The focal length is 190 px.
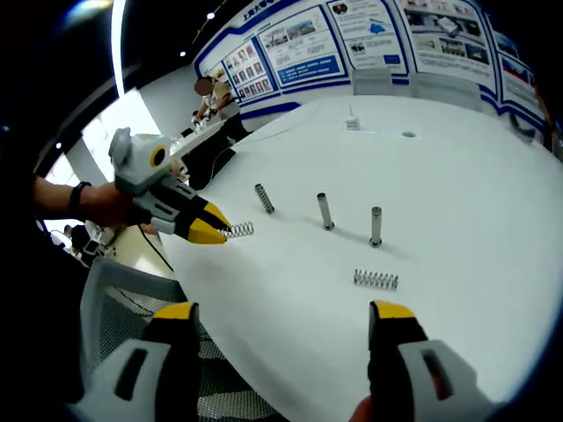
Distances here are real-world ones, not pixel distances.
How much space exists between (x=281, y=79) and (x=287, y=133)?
7.867 feet

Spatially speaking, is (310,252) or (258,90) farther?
(258,90)

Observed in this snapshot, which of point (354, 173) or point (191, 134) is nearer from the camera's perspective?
point (354, 173)

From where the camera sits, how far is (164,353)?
0.052m

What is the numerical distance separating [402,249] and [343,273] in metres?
0.082

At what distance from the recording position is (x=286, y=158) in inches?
18.83

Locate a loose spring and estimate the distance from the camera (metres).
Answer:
(376, 280), 0.180 metres

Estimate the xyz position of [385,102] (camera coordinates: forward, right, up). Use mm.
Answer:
(649, 471, 539)

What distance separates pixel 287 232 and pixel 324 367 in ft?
0.654

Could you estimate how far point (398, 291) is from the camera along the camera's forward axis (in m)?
0.163

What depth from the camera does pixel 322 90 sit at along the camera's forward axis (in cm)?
203.8

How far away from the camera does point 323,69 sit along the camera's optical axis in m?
1.759

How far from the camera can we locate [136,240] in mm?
2306

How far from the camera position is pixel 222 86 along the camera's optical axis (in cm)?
178.9

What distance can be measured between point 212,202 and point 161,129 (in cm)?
417.0

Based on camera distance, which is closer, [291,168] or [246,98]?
[291,168]

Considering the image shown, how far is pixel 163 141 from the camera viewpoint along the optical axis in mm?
177

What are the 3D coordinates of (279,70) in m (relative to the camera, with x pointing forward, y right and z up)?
(2.118, -0.084, 2.184)
